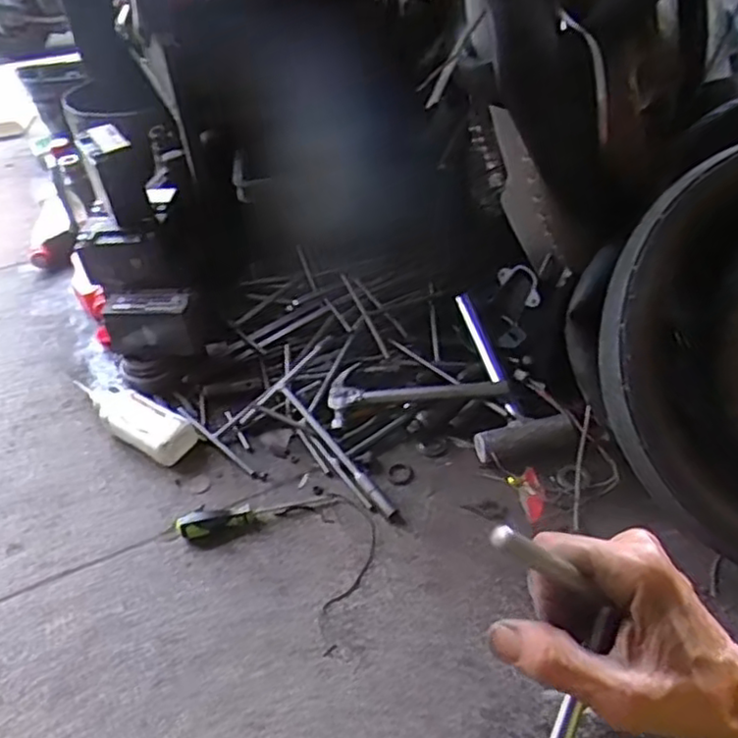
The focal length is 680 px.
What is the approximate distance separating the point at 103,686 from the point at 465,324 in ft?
2.586

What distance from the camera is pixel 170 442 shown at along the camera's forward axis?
43.44 inches

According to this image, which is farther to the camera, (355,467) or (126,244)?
(126,244)

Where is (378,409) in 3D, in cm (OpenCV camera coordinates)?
(1.5, 6.7, 111.7)

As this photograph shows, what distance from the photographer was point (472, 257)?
1.317 metres

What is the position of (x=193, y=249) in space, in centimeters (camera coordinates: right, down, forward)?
(-34.3, -23.3, 133.7)

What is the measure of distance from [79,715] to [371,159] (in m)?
1.017

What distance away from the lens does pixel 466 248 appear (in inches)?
52.17

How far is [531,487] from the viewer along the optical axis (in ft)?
3.379

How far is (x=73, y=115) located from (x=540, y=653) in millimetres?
1589

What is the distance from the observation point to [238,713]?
32.03 inches

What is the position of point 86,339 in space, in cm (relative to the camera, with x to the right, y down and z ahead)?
(-57.5, -6.1, 139.4)

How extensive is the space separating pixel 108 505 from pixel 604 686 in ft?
3.103

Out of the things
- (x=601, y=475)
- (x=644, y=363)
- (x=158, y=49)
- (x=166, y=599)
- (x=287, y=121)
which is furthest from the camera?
(x=287, y=121)

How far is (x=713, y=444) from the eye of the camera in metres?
0.943

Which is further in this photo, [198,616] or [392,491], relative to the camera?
[392,491]

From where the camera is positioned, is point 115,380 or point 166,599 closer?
point 166,599

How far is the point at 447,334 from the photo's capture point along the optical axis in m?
1.271

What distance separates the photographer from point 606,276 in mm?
924

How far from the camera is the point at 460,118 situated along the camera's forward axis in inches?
47.83

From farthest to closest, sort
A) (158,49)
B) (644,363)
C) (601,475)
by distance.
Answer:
(158,49) → (601,475) → (644,363)

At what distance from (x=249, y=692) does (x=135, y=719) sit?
13.6 centimetres

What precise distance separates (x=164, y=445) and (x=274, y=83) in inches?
29.46
